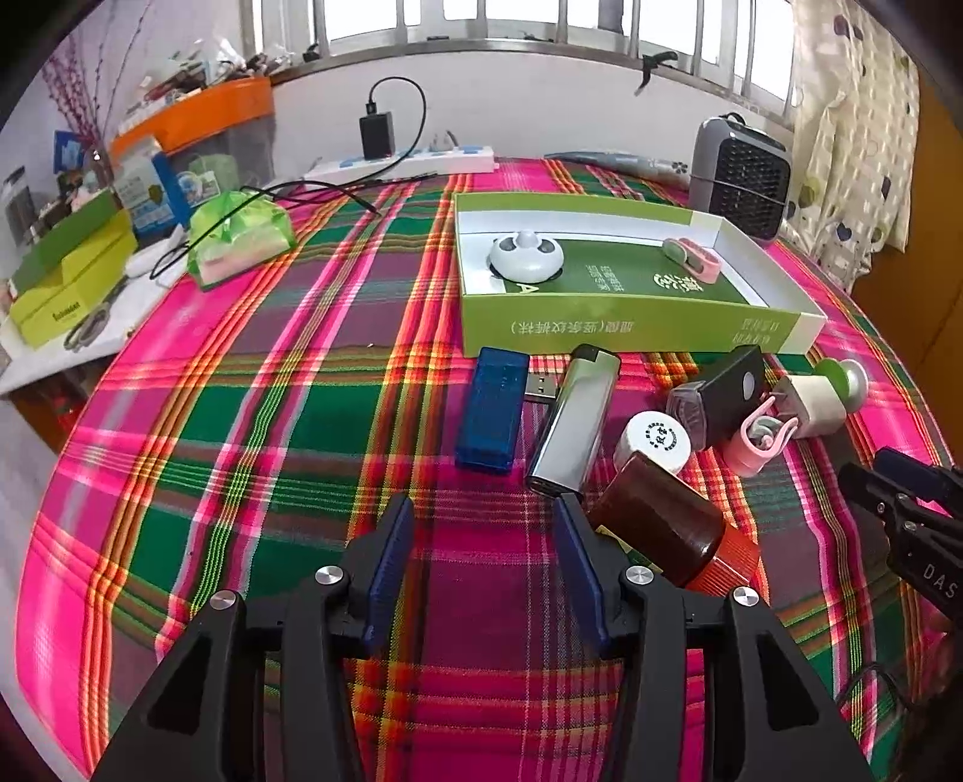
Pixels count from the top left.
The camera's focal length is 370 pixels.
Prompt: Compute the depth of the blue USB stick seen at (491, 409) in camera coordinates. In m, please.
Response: Close to 0.136 meters.

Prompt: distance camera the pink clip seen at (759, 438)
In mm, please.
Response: I'd estimate 131 millimeters.

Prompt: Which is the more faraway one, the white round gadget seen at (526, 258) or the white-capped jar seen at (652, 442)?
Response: The white round gadget, by depth.

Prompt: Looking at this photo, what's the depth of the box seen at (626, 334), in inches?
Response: The camera is 6.6 inches from the box seen at (626, 334).

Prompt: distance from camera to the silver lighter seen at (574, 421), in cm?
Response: That's 14.0 centimeters.

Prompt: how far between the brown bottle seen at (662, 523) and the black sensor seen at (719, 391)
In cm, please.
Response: My estimate is 7.3 centimeters.

